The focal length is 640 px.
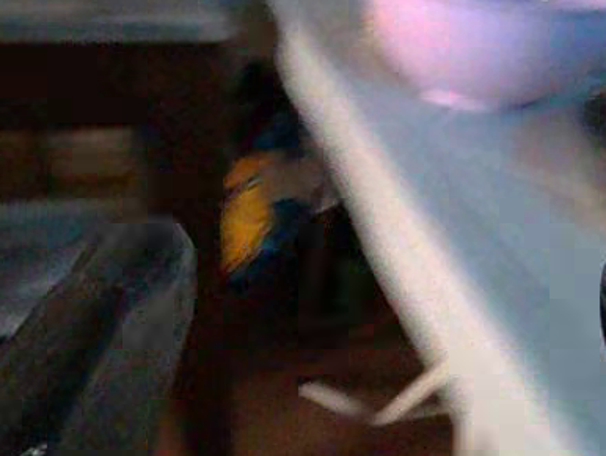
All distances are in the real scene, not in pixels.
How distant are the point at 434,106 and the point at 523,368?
7.63 inches

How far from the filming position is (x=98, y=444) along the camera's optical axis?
68 millimetres

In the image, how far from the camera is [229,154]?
525 millimetres

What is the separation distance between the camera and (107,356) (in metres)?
0.069

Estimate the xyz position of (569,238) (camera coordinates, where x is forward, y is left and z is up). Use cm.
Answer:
(23.7, -10.2, -0.4)

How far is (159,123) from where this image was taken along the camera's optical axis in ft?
1.613

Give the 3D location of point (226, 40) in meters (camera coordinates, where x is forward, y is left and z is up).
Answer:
(0.456, 0.054, 0.134)

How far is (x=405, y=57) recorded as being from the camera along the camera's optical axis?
13.05 inches

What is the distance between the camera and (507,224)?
0.799 feet

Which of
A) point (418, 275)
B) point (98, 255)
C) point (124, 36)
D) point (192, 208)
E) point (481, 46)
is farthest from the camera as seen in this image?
point (192, 208)

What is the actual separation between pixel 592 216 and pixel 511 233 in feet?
0.135

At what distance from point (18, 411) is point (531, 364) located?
0.154 metres

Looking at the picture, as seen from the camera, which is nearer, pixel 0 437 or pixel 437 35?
pixel 0 437

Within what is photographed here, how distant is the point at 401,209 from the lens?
26.5cm

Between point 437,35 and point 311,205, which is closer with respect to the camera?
point 437,35

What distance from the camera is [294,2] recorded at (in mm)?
505

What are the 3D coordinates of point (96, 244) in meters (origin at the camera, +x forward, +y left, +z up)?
(0.088, 0.028, -0.002)

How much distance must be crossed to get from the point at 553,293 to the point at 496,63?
5.33 inches

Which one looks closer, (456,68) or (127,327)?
(127,327)

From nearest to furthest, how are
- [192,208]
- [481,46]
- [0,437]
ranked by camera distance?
1. [0,437]
2. [481,46]
3. [192,208]

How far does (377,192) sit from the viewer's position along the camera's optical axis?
0.292m

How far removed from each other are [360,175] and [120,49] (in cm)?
22.4

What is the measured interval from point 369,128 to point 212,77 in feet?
0.646
